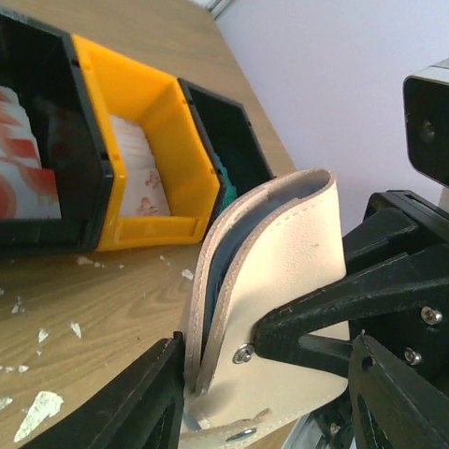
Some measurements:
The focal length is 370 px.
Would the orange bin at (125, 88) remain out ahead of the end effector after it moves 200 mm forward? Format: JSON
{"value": true}

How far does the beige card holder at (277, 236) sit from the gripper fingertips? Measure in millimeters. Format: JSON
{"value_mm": 34}

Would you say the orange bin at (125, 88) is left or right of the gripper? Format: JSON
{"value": "left"}

